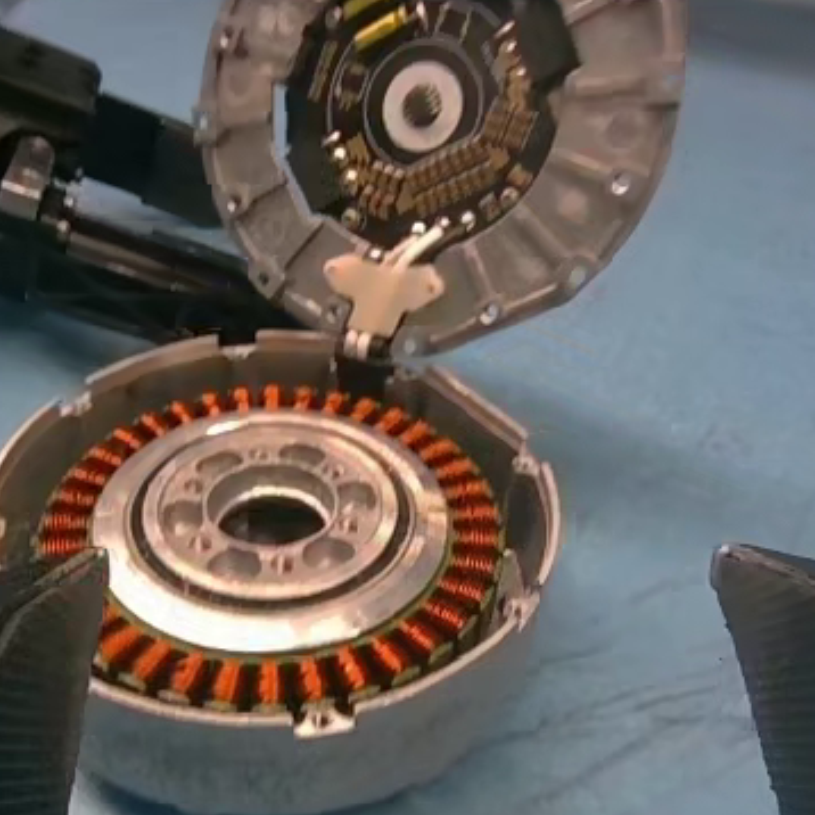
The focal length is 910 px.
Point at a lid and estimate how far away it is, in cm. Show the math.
Location: (435, 117)
Edge pixels: (201, 142), (670, 142)
Apparent size = 670 - 201 = 469 px
Real size ~ 9.2 cm
Depth = focal length * real size / apparent size = 910 * 9.2 / 469 = 17.9 cm
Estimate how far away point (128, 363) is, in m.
0.180
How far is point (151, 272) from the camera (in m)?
0.219
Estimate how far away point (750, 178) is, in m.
0.349
